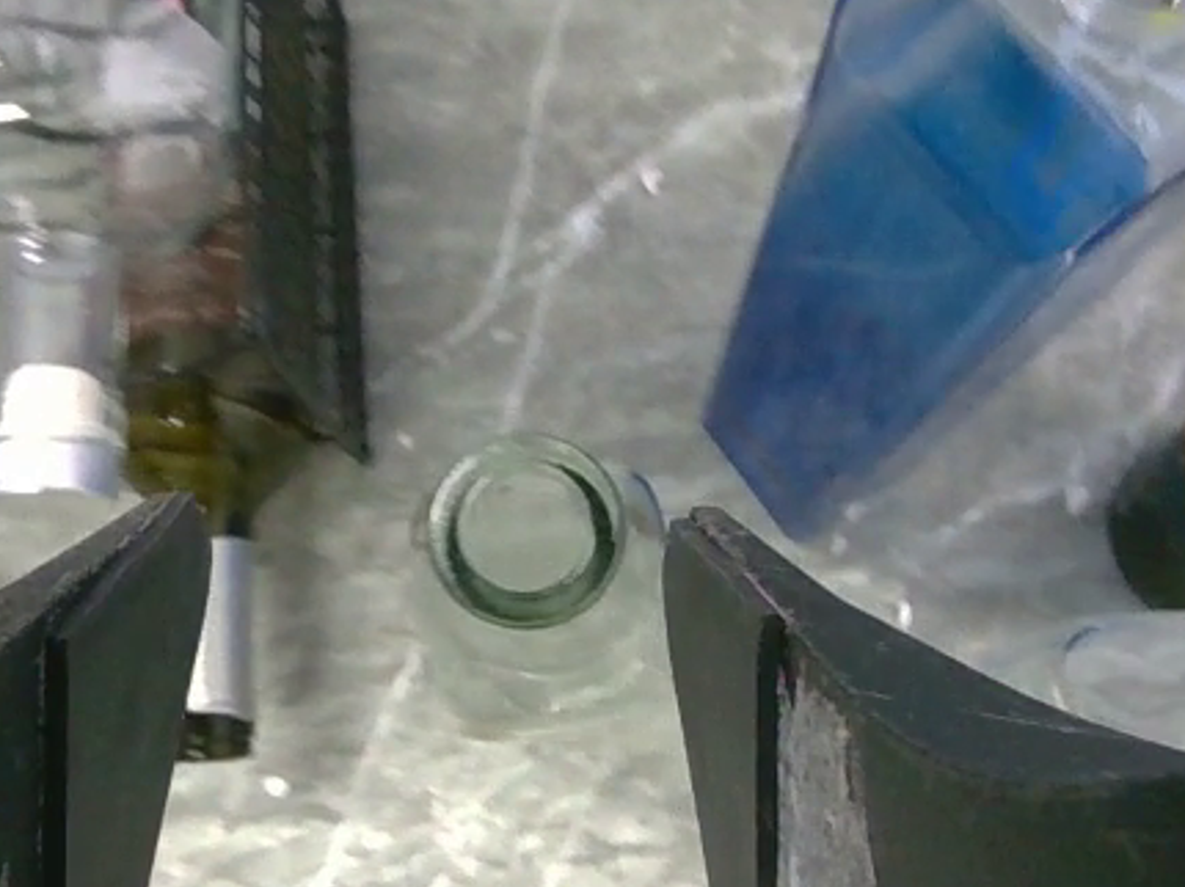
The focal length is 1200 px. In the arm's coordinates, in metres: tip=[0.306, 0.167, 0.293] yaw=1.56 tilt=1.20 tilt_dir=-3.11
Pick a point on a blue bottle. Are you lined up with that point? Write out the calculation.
Blue bottle: at (976, 196)
Going straight down, the gripper lands at: (466, 577)
Gap right in the image ~ 0.083 m
Gap up in the image ~ 0.061 m
Image right, in the arm's axes = (cos(yaw), sin(yaw)) = (cos(1.56), sin(1.56)) = (0.011, 1.000)
Image up, in the arm's axes = (-sin(yaw), cos(yaw)) = (-1.000, 0.011)
Move = gap right * image right + gap up * image up = 0.083 * (0.011, 1.000) + 0.061 * (-1.000, 0.011) = (-0.060, 0.084) m
Target = tip + move = (0.306, 0.167) + (-0.060, 0.084) = (0.246, 0.251) m
Length of the move = sqrt((-0.060)**2 + 0.084**2) = 0.103 m
Lined up (within 0.02 m)? 0.103 >= 0.02, so no
